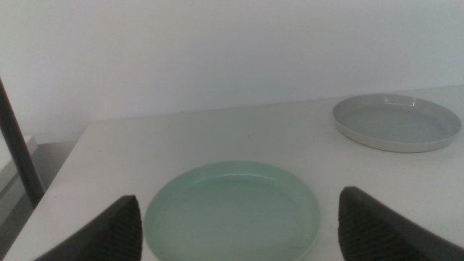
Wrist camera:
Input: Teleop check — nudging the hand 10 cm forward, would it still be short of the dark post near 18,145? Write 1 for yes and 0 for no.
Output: 1
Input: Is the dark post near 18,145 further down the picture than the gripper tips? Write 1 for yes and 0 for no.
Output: 0
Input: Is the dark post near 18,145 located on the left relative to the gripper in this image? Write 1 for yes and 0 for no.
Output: 1
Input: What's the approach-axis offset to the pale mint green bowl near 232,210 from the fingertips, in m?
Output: about 0.217 m
